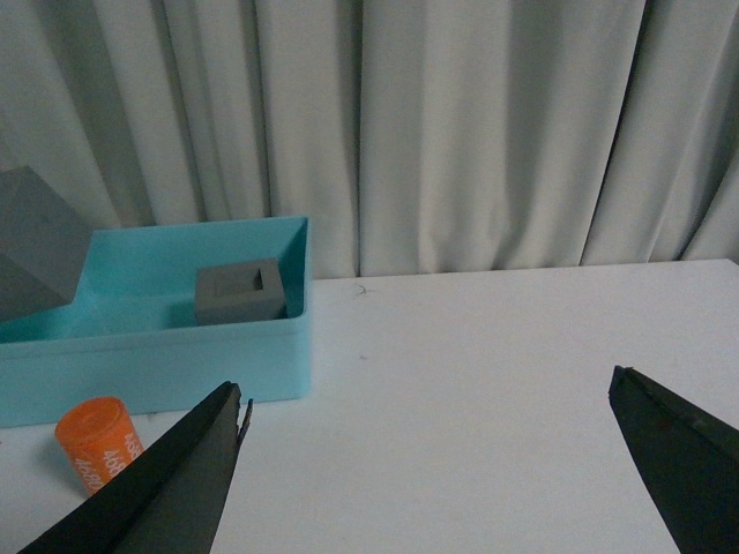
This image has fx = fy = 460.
What depth would a depth sensor at the camera report for pixel (x=473, y=396)?
1: 45.2 centimeters
2: 66.9 centimeters
3: 98.8 centimeters
Answer:
1
Find the real distance, not the image one, between pixel (x=639, y=244) and the box at (x=173, y=359).
1: 61.2 centimeters
2: 35.1 centimeters
Answer:
1
What's the depth of the box at (x=173, y=359) in this frame?
1: 115.8 centimeters
2: 195.7 centimeters
3: 68.5 centimeters
4: 40.5 centimeters
Answer:
4
how far away is pixel (x=216, y=375) from the camera in this shot
1: 60.8 centimeters
2: 42.1 centimeters
Answer:
2
So how far is pixel (x=69, y=112) from pixel (x=473, y=396)?
1: 35.6 centimeters
2: 54.4 centimeters
3: 83.0 centimeters
Answer:
2
Depth estimate for pixel (x=639, y=244), please.
1: 64.1 centimeters
2: 117.5 centimeters
Answer:
1
